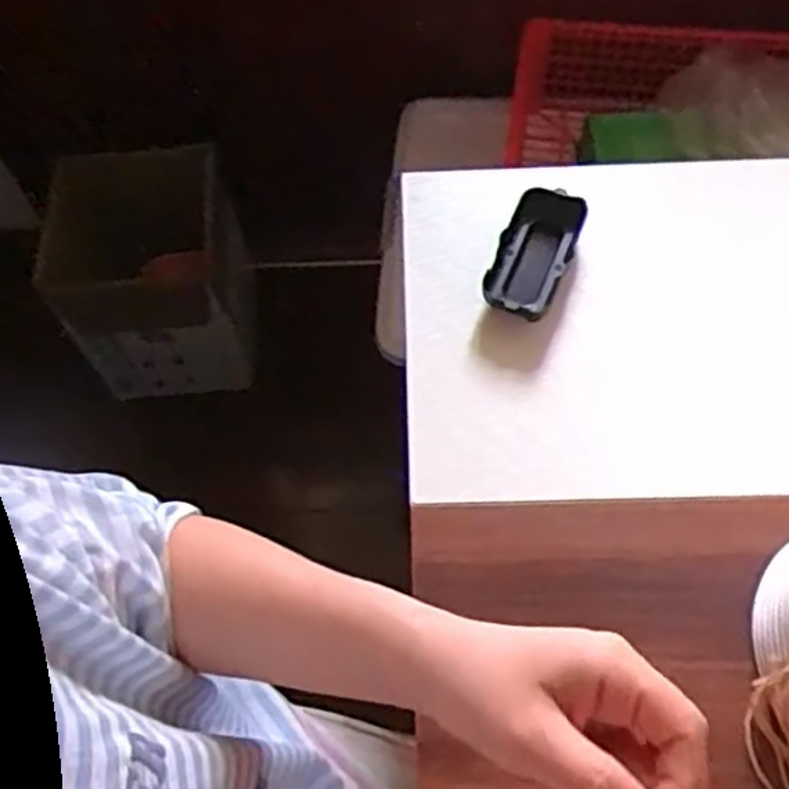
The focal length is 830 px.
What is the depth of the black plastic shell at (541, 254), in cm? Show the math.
Edge pixels: (559, 189), (509, 312)
Real span ≈ 9.8 cm
Span in pixels = √((559 − 509)² + (312 − 189)²) = 133 px
Depth = focal length × real span / span in pixels = 830 × 9.8 / 133 = 61.2 cm
